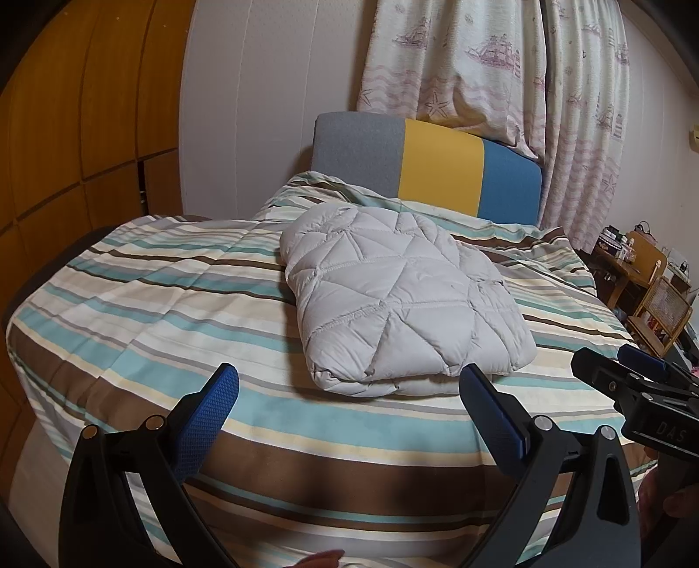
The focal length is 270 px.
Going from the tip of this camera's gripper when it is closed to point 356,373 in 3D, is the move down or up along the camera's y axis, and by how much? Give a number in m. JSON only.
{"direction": "down", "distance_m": 0.038}

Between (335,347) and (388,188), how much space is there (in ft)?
3.216

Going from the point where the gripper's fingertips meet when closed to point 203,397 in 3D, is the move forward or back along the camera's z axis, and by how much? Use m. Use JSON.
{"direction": "back", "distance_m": 0.052}

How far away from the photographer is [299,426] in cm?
23.8

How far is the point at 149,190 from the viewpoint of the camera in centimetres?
112.4

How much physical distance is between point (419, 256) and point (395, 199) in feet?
2.598

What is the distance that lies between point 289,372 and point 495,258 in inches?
23.44

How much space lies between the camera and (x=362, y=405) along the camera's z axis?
266 mm

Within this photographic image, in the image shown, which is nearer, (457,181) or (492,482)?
(492,482)

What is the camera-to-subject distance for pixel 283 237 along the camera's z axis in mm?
462

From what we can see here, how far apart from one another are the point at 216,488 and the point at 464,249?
45.7 cm

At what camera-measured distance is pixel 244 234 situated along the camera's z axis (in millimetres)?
571

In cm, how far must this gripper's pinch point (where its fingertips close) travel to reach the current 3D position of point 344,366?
10.4

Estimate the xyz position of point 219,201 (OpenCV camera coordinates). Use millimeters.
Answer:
(-822, -564, 1496)

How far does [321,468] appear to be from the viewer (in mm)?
205

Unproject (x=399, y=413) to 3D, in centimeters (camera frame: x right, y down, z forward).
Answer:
(5.3, 13.0, 26.0)

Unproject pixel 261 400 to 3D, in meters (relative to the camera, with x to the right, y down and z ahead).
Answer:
(-0.093, 0.115, 0.254)

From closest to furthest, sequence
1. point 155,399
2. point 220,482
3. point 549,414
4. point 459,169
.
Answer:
point 220,482, point 155,399, point 549,414, point 459,169

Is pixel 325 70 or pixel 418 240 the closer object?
pixel 418 240

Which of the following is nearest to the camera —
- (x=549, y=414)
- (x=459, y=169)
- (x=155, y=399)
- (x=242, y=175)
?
(x=155, y=399)

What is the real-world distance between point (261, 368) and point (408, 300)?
18.1 centimetres

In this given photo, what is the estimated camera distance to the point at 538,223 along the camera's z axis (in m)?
1.159

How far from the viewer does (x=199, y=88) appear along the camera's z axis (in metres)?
1.069

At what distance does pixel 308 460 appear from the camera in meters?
0.210

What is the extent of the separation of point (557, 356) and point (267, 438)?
1.550 feet

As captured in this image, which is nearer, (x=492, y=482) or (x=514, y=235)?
(x=492, y=482)

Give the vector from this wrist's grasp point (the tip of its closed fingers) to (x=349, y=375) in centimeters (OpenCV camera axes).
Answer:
(0.0, 3.9, 9.8)
